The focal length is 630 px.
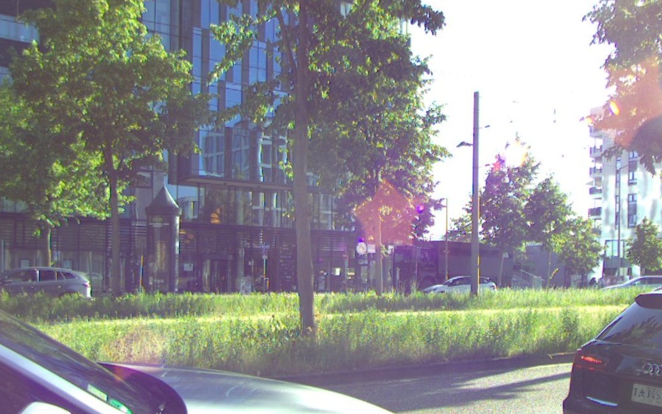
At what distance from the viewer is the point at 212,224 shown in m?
47.0

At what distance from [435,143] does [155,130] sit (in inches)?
401

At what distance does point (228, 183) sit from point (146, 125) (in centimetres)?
3173

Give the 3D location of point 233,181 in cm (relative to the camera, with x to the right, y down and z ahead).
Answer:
(-765, -188, 4897)

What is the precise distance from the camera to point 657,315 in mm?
4601

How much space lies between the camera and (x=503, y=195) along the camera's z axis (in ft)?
148

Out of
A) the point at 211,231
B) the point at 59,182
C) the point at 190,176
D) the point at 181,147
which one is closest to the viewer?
the point at 181,147

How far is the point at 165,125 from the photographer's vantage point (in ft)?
63.0

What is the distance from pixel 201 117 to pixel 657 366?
6.60 meters

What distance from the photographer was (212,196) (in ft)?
174

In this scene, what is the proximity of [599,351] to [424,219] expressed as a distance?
35.0m

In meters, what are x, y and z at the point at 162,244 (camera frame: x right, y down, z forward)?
(-7.86, 1.68, 28.90)

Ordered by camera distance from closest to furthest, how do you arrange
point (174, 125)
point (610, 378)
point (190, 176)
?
1. point (610, 378)
2. point (174, 125)
3. point (190, 176)

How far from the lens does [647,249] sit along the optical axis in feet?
177

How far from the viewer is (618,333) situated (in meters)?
4.74

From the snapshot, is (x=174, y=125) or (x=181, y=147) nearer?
(x=174, y=125)

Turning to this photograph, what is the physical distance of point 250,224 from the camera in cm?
4893

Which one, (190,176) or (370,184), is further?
(190,176)

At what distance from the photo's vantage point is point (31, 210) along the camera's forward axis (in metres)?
25.7

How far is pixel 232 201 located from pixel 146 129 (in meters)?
29.7

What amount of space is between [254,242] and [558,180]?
84.8 feet

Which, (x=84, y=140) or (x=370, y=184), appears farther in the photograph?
(x=370, y=184)

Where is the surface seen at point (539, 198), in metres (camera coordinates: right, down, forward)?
(9.57, -0.36, 29.83)
